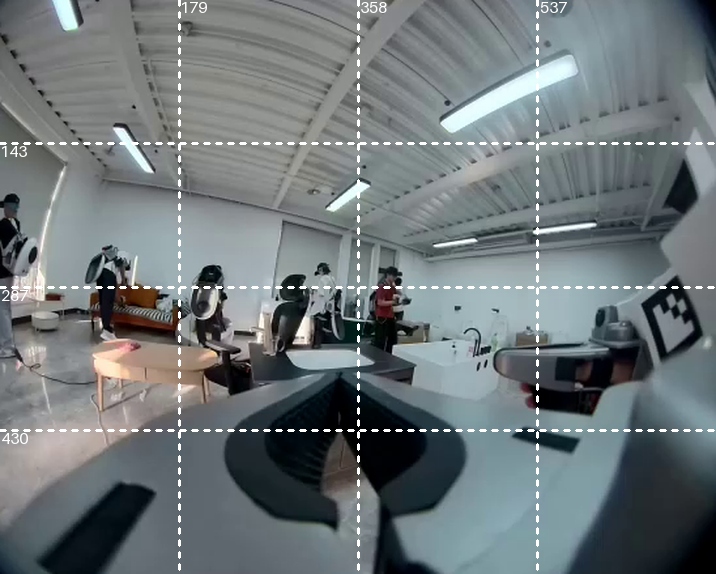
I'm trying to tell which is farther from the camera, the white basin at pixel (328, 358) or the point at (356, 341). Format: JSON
{"answer": "point at (356, 341)"}
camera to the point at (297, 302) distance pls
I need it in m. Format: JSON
{"answer_m": 1.23}
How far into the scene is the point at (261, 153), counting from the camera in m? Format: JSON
{"answer_m": 2.21}
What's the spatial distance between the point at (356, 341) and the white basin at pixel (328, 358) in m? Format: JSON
{"answer_m": 3.53}
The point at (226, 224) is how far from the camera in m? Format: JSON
{"answer_m": 3.31}
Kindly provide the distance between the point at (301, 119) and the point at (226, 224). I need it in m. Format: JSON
{"answer_m": 2.67}
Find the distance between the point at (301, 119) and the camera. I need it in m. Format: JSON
{"answer_m": 1.66}
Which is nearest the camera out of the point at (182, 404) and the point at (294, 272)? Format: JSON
{"answer": "point at (182, 404)"}
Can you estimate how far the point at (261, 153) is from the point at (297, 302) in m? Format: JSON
{"answer_m": 2.37}
